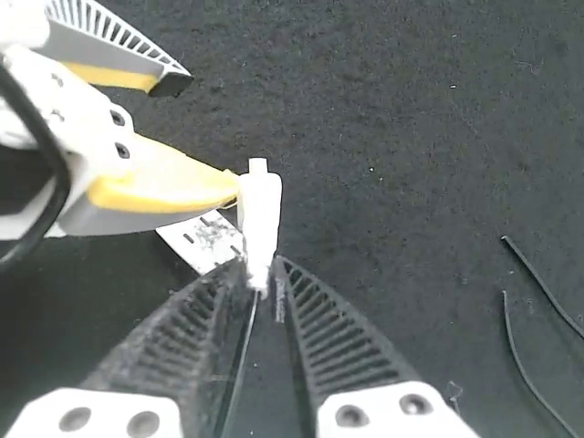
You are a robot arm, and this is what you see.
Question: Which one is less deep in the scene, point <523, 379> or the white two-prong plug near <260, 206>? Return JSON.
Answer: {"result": "white two-prong plug near <260, 206>"}

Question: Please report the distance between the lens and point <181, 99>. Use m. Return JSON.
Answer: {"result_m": 0.237}

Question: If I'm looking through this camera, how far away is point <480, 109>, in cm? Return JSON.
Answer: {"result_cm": 28.8}

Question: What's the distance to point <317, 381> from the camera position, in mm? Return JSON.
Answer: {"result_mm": 80}

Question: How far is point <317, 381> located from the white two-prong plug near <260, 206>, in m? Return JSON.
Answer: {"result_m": 0.059}

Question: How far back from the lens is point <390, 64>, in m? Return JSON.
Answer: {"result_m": 0.274}

